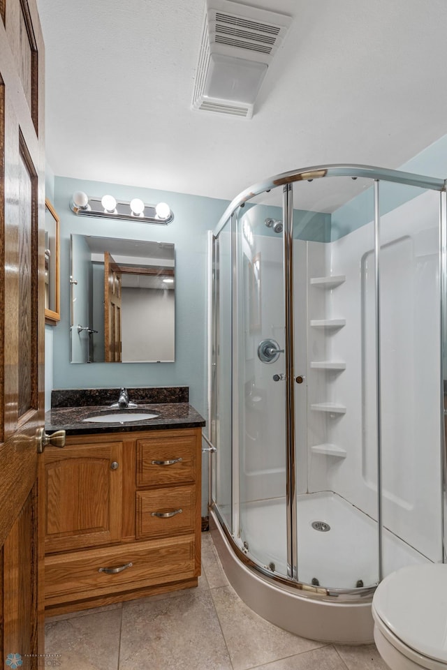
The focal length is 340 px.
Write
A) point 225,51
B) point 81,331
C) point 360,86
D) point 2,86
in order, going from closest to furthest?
point 2,86
point 225,51
point 360,86
point 81,331

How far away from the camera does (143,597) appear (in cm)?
167

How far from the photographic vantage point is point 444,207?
5.53 ft

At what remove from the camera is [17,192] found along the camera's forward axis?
65 cm

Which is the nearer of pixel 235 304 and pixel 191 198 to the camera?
pixel 235 304

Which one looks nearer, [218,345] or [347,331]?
[347,331]

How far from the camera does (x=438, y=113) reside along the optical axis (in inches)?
63.4

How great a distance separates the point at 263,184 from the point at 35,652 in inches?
72.2

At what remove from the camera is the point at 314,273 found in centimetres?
175

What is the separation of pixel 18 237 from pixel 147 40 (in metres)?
1.06

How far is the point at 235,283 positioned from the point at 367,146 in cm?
103

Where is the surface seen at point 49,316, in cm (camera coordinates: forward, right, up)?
(193, -98, 10)

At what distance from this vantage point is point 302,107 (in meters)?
1.58

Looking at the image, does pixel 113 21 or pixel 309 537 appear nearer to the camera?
pixel 113 21

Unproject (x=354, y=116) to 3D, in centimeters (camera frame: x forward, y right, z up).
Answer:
(165, 63, 104)

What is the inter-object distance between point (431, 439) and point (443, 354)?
433 millimetres

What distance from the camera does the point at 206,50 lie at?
1232 mm

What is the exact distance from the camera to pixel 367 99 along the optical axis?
152cm

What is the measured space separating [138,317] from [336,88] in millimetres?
1631

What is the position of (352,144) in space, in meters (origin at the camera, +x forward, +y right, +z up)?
(1.87, 0.70, 1.04)

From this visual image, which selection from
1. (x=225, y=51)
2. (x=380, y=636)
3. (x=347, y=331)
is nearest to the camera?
(x=380, y=636)

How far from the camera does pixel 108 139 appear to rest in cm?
181

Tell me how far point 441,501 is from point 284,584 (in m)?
0.86
